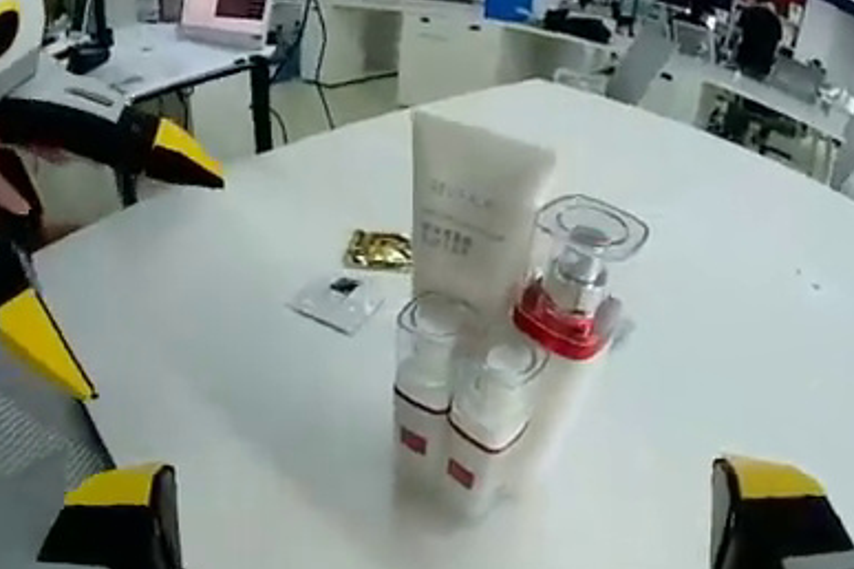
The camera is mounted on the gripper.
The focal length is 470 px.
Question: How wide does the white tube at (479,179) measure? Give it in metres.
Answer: Roughly 0.051m

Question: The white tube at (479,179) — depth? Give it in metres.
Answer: Roughly 0.174m

